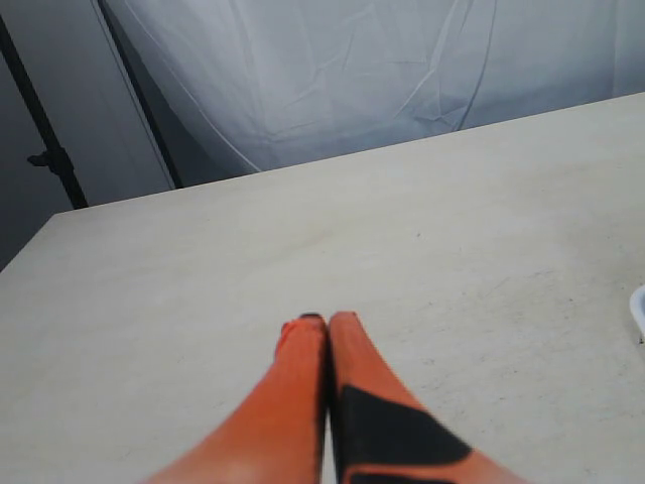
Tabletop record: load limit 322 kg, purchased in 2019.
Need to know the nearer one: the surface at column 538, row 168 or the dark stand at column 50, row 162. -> surface at column 538, row 168
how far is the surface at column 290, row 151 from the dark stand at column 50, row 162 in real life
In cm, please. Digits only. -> 37
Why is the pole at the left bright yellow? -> The pole at the left is black, not yellow.
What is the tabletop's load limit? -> 322 kg
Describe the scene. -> An orange and black gripper reaches over a pale, mostly bare tabletop. A whitish sheet hangs behind the table, with a black pole at the left. Part of a white object with a curved edge shows at the right.
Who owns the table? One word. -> Unknown
